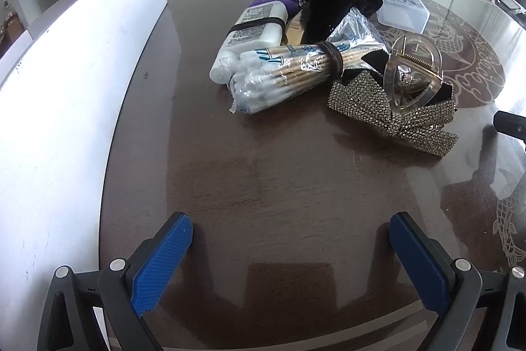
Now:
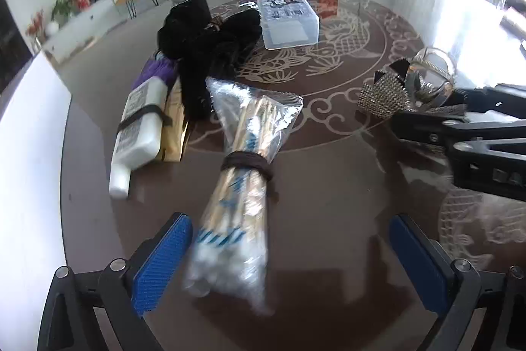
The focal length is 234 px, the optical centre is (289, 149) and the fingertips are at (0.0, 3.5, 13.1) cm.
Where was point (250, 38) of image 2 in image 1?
[373, 5]
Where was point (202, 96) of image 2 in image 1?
[331, 23]
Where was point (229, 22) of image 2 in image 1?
out of view
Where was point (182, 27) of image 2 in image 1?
out of view
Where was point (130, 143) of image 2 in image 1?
[248, 39]
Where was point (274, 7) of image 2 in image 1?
out of view
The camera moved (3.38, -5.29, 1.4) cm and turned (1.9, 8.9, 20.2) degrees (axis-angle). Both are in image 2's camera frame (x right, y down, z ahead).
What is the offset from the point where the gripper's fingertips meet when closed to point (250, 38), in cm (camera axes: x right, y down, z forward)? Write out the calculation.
In image 1: (373, 5)
Lens distortion: too large to triangulate
Depth by eye ≈ 18.9 cm
Right of the camera ≈ -3.4 cm
Down from the camera ≈ -9.9 cm
From the fingertips = (right, down, depth) − fingertips = (-3.4, -9.9, 18.9) − (0.0, 3.5, 13.1) = (-3.4, -13.4, 5.8) cm
Would closing now pinch that exact spot? no
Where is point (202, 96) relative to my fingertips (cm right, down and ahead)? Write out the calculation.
In image 1: (331, 23)
Lens distortion: too large to triangulate
Depth by eye ≈ 16.2 cm
Right of the camera ≈ -6.4 cm
Down from the camera ≈ -3.9 cm
From the fingertips = (right, down, depth) − fingertips = (-6.4, -3.9, 16.2) − (0.0, 3.5, 13.1) = (-6.4, -7.4, 3.1) cm
Would closing now pinch that exact spot? no
